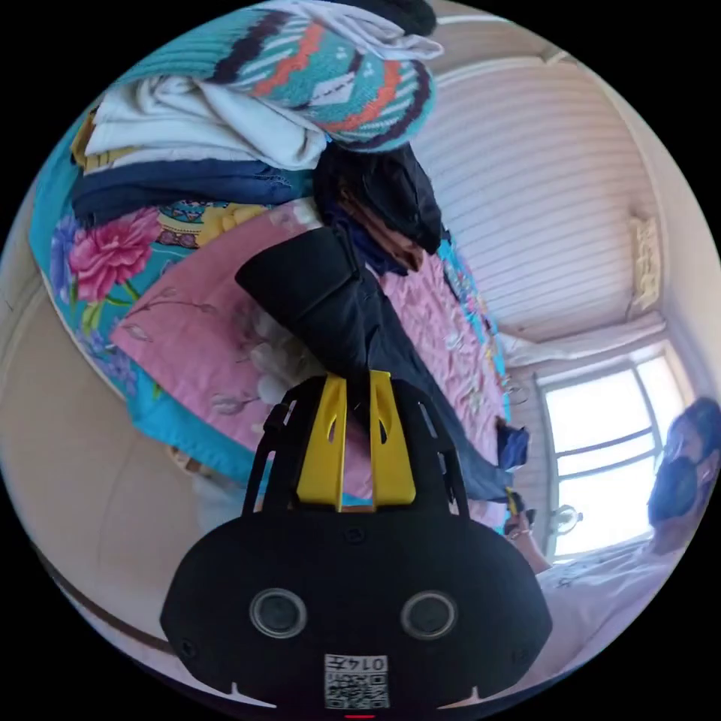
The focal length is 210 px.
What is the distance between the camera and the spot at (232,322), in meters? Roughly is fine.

About 0.17 m from the camera.

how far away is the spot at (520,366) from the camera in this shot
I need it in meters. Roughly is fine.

That's 2.09 m.

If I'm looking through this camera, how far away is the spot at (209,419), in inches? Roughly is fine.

Roughly 6 in from the viewpoint.

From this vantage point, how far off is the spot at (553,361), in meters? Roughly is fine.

Estimated at 1.82 m.

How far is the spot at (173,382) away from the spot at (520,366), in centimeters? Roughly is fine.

278 cm or so.

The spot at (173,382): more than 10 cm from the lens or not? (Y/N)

Y

